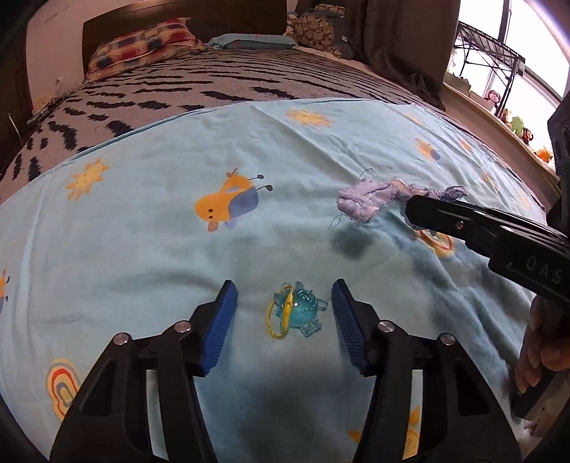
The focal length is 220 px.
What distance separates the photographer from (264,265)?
0.410ft

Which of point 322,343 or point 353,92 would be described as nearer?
point 322,343

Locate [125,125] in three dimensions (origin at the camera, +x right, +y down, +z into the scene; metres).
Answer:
(-0.245, -0.161, 0.242)

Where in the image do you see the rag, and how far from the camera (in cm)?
(362, 202), 12.3 cm

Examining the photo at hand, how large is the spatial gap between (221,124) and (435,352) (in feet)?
0.901

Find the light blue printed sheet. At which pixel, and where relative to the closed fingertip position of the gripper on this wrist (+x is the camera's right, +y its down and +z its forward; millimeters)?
(150, 255), offset (-84, -18, -12)

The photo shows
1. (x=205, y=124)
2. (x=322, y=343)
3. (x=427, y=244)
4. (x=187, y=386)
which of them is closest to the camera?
(x=187, y=386)

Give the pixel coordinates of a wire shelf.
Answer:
[487, 64]

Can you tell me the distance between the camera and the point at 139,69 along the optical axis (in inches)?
25.16

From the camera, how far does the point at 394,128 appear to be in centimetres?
28.8

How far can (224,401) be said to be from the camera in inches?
3.02

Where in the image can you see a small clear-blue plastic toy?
(301,312)

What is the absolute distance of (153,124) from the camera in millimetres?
231

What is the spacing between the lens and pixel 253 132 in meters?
0.220

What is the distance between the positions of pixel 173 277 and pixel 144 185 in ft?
0.320

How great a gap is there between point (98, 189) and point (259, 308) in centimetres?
18.8

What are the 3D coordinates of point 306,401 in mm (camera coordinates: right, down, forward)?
(10, 82, 81)

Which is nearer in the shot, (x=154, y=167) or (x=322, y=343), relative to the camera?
(x=322, y=343)

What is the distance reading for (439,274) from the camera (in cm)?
12.7

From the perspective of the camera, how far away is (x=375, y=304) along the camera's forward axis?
11.4 cm

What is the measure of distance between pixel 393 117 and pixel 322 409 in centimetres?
42.7
